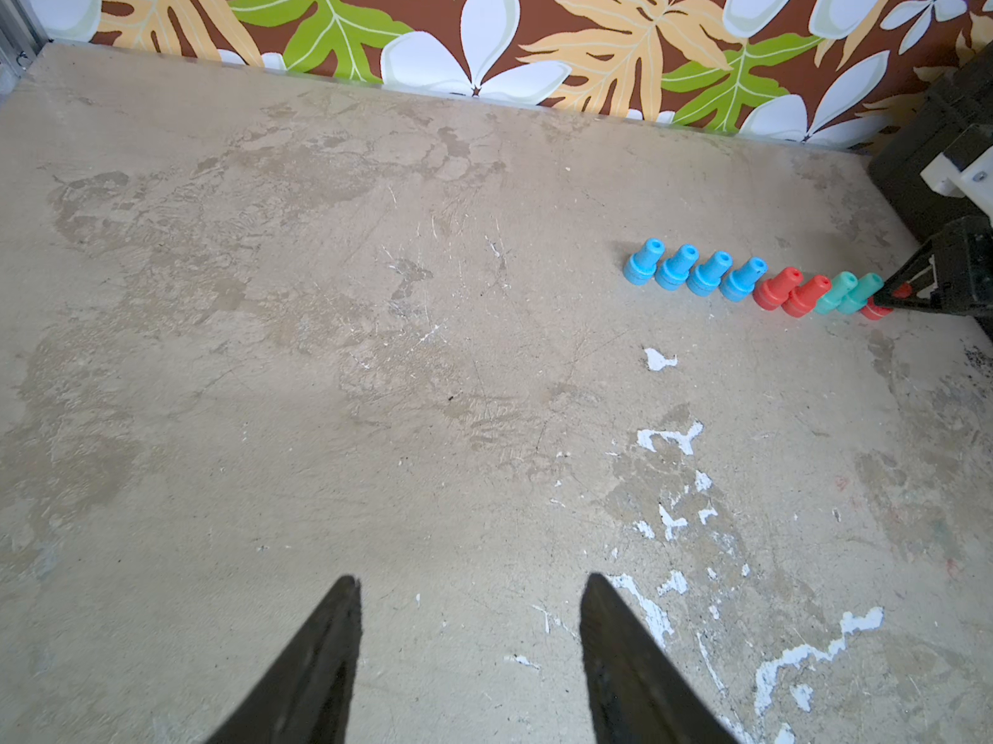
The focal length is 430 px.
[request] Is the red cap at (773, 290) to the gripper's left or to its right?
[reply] right
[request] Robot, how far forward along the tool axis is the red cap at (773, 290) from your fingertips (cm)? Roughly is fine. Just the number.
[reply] 33
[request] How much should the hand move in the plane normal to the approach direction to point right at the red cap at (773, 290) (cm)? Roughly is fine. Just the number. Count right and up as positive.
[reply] (29, -4)
